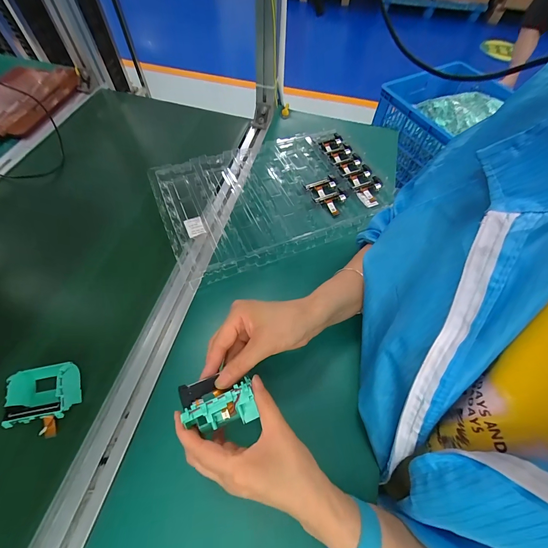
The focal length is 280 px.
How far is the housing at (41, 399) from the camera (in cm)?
34.2
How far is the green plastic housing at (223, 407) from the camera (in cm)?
27.1
